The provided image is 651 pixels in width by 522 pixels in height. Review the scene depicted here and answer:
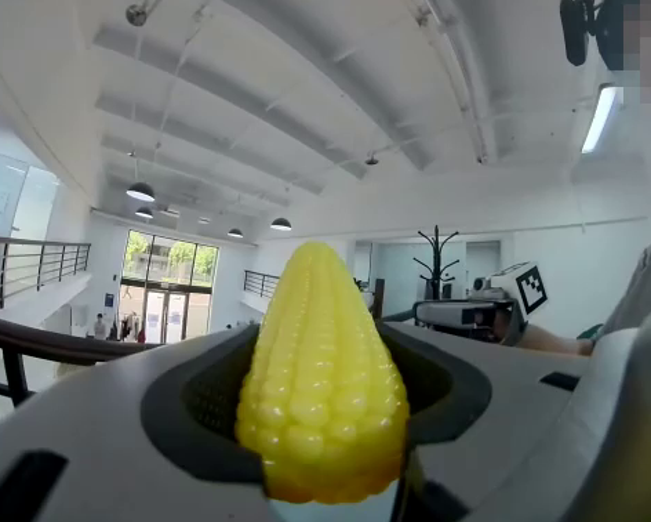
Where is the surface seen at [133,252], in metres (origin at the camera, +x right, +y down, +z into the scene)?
(-6.266, -0.053, 5.325)

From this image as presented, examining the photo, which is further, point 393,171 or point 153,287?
point 153,287

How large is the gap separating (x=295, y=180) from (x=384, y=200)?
219.7cm

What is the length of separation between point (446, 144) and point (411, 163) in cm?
72.5

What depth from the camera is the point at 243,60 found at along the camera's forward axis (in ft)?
5.87

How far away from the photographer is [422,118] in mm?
2544

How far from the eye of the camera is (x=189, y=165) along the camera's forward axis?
424.1 centimetres

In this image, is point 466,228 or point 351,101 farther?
point 466,228

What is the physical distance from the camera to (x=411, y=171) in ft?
13.44

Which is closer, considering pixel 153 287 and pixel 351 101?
pixel 351 101

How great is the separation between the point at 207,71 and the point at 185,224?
4.82m

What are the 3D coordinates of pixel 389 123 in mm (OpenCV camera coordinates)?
(1030, -2089, 2729)

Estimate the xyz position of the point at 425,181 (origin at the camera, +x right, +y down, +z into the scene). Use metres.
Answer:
(2.149, -1.624, 3.991)

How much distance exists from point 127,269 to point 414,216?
8.54 m

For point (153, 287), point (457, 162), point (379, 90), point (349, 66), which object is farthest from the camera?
point (153, 287)

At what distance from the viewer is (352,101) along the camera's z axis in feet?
7.12

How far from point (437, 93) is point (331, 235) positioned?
3976mm

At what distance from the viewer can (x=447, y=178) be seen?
369.3 cm

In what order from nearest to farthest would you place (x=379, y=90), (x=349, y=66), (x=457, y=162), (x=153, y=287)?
(x=349, y=66) < (x=379, y=90) < (x=457, y=162) < (x=153, y=287)

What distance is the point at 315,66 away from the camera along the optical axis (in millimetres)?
1675

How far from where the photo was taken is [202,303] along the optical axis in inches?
269.61

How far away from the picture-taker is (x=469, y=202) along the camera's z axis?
341.8 cm

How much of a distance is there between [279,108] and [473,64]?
2.77m
